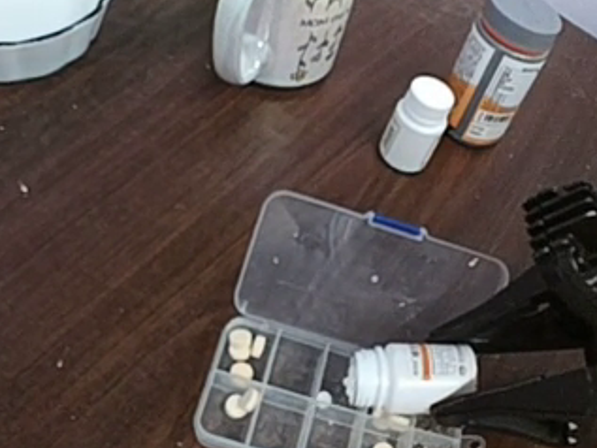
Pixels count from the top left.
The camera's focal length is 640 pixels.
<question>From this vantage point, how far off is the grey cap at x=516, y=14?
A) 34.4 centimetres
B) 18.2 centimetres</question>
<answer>A) 34.4 centimetres</answer>
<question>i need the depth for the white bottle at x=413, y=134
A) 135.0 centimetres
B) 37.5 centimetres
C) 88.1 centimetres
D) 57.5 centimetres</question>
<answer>B) 37.5 centimetres</answer>
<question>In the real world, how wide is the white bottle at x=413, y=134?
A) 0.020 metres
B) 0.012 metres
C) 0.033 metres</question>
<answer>C) 0.033 metres</answer>
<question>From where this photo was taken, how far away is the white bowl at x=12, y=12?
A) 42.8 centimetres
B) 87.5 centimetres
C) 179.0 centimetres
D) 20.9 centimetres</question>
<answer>A) 42.8 centimetres</answer>
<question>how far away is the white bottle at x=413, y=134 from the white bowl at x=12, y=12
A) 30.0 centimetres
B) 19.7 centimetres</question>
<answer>A) 30.0 centimetres</answer>
